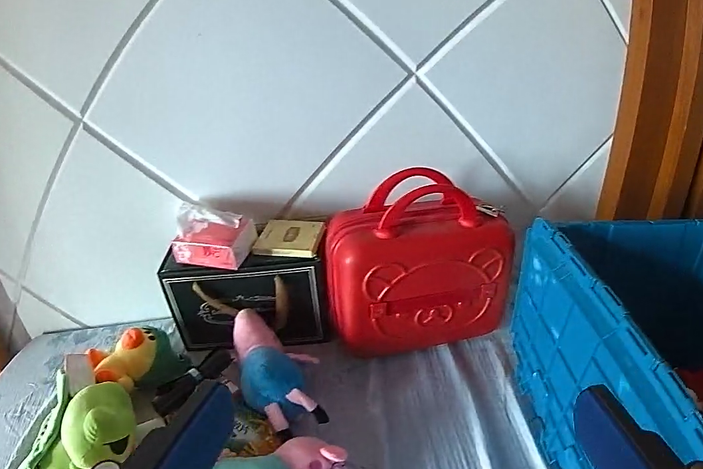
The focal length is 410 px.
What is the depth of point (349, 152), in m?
0.698
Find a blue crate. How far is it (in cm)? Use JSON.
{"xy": [617, 305], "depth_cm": 34.7}
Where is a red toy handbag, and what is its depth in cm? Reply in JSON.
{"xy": [418, 275], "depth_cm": 60.5}
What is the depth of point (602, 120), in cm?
79.1
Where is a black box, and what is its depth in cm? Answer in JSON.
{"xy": [262, 277], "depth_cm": 61.8}
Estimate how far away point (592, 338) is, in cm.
35.8
